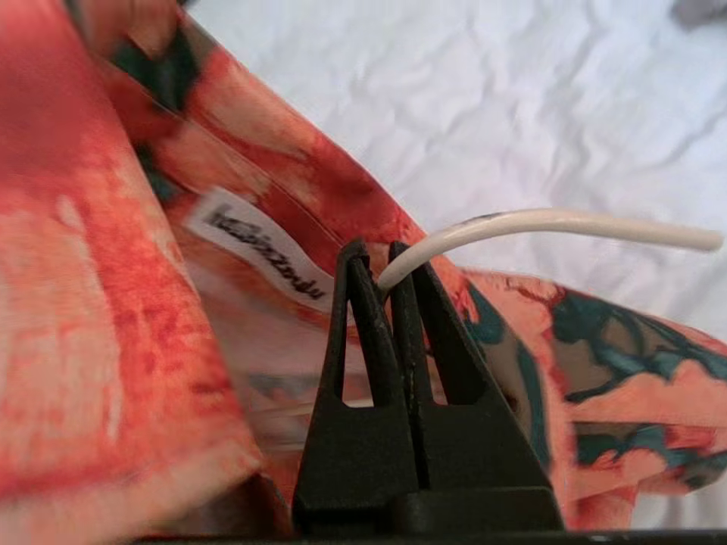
<question>Given point x=656, y=212 and point x=433, y=98, return the one closer to the camera.</question>
<answer>Point x=656, y=212, it seems.</answer>
<question>Work out how far point x=228, y=28 is from the camera's viewpoint. Use centimetres.</question>
<answer>It's roughly 63.3 cm from the lens.</answer>
<question>Determine whether point x=670, y=161 is located at a distance greater than 90 cm from the camera.</question>
<answer>no</answer>
<question>Which is farther out, point x=590, y=179 or point x=344, y=28?</question>
<answer>That's point x=344, y=28.</answer>
<question>So is point x=503, y=202 further from the camera than 20 cm, would you say?</question>
<answer>yes</answer>
